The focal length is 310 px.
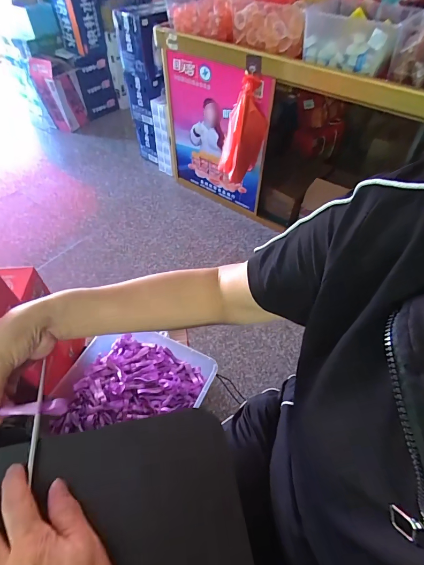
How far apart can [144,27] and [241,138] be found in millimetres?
780

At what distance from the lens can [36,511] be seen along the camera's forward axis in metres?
0.23

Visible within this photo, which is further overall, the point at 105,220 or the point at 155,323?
the point at 105,220

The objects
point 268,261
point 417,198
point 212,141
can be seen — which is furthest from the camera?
point 212,141

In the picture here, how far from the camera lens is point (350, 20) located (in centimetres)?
116.4

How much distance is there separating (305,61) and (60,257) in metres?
1.33

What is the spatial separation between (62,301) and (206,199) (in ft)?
5.27

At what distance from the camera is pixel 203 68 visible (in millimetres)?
1343

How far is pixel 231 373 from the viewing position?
1.13m

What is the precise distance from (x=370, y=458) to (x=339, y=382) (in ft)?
0.17

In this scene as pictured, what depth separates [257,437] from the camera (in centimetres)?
42.7

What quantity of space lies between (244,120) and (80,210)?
3.633 feet

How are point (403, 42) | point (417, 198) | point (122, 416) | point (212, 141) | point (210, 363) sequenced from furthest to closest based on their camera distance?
1. point (212, 141)
2. point (403, 42)
3. point (210, 363)
4. point (122, 416)
5. point (417, 198)

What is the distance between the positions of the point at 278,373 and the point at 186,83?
4.540ft

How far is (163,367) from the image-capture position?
0.73 m

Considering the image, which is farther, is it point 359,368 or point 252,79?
point 252,79

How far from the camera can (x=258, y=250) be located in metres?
0.34

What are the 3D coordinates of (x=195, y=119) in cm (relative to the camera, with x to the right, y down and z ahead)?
(-8.5, -82.5, 156.6)

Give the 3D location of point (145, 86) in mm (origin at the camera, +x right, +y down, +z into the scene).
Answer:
(-351, -1034, 1631)

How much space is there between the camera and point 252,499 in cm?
40.4

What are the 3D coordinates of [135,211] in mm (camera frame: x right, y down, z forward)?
(-437, -409, 1771)

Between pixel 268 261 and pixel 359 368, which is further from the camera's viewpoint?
pixel 268 261

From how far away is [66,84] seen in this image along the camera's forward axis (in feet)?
7.60
